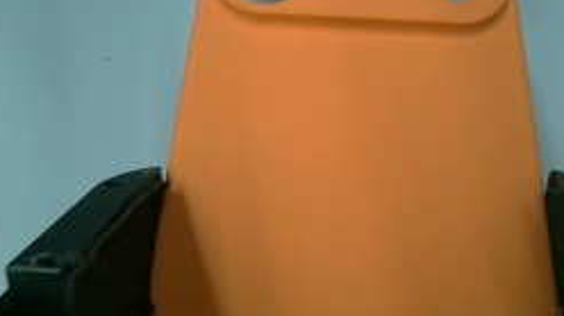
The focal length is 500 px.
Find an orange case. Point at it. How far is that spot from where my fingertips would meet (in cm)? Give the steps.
Where the fingertips would meet: at (341, 188), depth ≈ 11.2 cm
Orange case: at (353, 296), depth ≈ 7.8 cm
Ahead = object depth - fingertip depth = 7.8 - 11.2 = -3.4 cm
Right of the fingertips ≈ -0.1 cm
Down from the fingertips ≈ 1.5 cm
Straight-line distance = sqrt(ahead^2 + right^2 + down^2) = sqrt((-3.4)^2 + (-0.1)^2 + 1.5^2) = 3.7 cm
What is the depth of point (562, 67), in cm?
19.2
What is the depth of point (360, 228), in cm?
8.2
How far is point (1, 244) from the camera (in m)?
0.172
